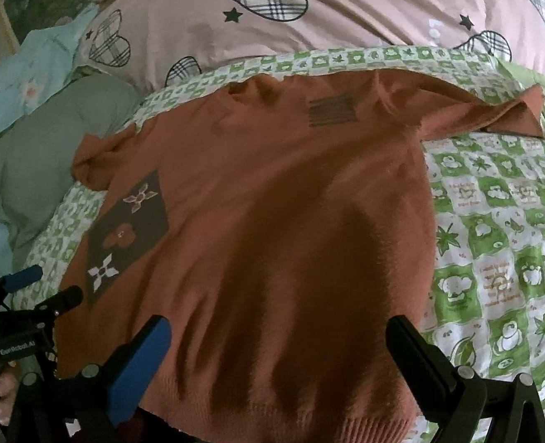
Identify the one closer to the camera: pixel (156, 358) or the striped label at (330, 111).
pixel (156, 358)

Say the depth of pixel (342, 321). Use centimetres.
15.1 cm

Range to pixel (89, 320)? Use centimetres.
23.3 cm

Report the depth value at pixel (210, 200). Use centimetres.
30.6 cm

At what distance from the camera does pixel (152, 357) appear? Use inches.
3.2 in

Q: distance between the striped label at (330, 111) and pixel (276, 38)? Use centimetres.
32.9 cm

